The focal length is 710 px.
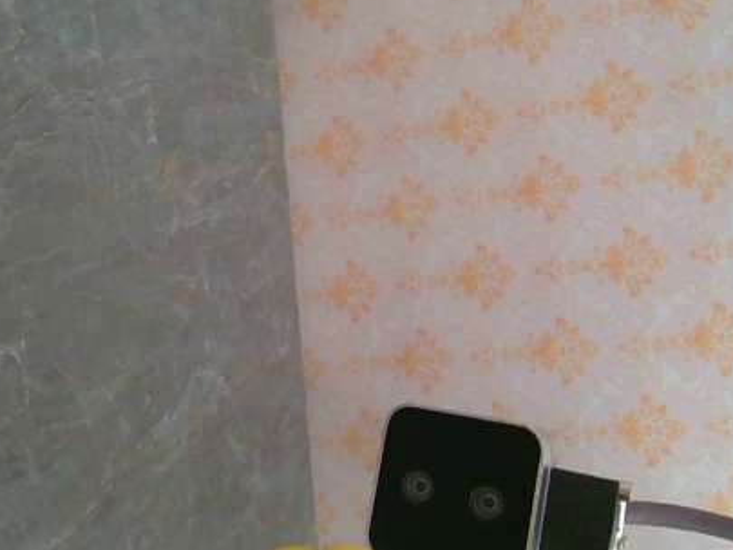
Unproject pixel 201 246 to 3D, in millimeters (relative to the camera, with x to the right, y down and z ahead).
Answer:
(-111, -19, 473)

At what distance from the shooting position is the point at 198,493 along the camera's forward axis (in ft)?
1.41

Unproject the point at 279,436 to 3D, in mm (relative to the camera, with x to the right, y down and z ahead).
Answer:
(-69, 130, 559)

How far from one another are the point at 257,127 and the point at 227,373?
216mm

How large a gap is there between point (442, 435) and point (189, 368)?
0.29 m

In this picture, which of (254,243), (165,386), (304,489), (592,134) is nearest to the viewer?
(165,386)

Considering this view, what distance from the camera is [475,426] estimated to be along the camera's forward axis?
0.596ft

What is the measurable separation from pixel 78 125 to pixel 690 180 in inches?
19.14

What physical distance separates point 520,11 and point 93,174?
1.451 ft

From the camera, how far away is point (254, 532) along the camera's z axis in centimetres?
49.6

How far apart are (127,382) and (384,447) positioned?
0.23 m

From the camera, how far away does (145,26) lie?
1.431 ft

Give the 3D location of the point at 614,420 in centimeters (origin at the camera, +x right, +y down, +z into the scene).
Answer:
(21.2, 12.6, 62.0)

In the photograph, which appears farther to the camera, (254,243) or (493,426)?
(254,243)

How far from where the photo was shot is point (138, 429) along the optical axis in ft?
1.24

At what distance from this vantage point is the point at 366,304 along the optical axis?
683mm

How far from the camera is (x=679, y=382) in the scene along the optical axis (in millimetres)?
608

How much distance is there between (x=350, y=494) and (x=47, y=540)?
0.40 meters

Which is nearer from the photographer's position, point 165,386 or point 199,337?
point 165,386

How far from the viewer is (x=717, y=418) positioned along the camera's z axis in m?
0.60

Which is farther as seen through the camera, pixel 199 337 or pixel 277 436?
pixel 277 436

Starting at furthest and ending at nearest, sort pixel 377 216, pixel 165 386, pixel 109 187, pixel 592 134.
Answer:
pixel 377 216
pixel 592 134
pixel 165 386
pixel 109 187

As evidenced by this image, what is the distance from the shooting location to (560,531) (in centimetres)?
17.3
